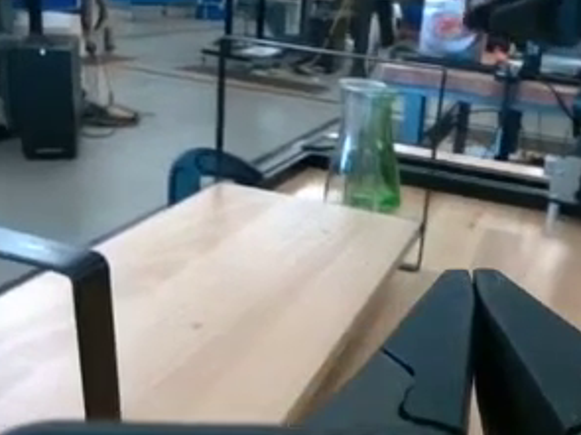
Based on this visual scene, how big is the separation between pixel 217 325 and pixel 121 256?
0.11 m

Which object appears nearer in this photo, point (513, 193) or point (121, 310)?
point (121, 310)

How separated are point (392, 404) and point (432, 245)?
1.885ft

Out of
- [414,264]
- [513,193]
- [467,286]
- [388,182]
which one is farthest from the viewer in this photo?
[513,193]

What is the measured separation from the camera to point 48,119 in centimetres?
363.0

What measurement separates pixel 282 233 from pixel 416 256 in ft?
0.48

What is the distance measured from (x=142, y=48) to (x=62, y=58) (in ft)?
6.02

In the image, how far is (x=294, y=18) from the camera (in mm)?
4784

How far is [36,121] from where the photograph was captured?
11.903 feet

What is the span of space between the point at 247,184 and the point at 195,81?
4851mm

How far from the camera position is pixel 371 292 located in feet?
1.42

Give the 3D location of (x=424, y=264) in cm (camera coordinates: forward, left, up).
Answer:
(58.1, -12.4, -4.4)

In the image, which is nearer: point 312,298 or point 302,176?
point 312,298

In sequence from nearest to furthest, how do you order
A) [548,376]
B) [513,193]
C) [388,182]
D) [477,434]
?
[548,376]
[477,434]
[388,182]
[513,193]

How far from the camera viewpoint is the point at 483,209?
0.72 meters

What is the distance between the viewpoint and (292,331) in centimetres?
38.5

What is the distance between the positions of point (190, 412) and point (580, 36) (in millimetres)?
414

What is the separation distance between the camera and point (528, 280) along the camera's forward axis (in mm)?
554

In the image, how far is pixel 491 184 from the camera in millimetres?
762

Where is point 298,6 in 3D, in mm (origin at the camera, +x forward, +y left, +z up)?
(4738, -70, 1560)

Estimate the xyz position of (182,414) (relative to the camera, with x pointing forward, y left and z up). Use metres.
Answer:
(0.317, 0.048, -0.092)

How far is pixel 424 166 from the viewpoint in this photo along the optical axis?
0.82 m

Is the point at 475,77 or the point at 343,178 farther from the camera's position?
the point at 475,77
